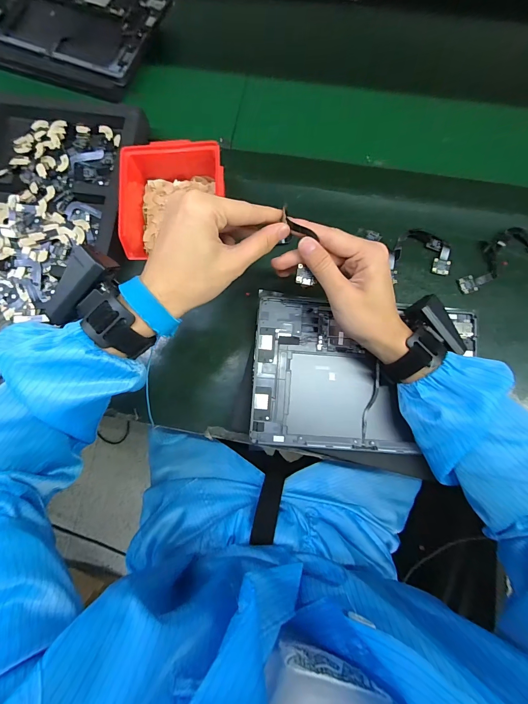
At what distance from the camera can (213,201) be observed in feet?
0.777

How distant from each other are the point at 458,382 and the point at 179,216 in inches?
10.95

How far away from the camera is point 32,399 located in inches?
9.00

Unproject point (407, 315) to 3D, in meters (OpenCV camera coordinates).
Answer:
(0.162, -0.042, 0.348)

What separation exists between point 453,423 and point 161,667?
0.936 ft

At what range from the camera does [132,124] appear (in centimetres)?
40.9

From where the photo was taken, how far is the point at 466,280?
0.394m

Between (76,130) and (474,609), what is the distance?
39.61 inches

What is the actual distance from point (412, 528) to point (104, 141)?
1.034 meters

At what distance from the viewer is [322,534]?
0.431 m

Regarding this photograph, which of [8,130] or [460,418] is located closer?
[460,418]

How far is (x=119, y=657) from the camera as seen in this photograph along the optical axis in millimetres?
187

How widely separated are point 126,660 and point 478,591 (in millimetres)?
653

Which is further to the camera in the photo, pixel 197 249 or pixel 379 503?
pixel 379 503

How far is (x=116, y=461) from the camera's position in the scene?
42.33 inches

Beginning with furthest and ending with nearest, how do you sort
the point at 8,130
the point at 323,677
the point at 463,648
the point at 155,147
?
the point at 8,130, the point at 155,147, the point at 463,648, the point at 323,677

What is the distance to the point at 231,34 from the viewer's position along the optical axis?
1.841 feet

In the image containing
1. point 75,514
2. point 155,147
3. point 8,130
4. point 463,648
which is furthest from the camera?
point 75,514

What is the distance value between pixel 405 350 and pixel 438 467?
12.6cm

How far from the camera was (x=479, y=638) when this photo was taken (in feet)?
0.815

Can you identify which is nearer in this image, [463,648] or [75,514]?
[463,648]

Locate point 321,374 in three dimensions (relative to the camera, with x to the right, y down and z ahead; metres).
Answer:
(0.067, 0.026, 0.356)

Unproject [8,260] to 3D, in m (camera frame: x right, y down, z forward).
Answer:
(-0.336, -0.121, 0.407)
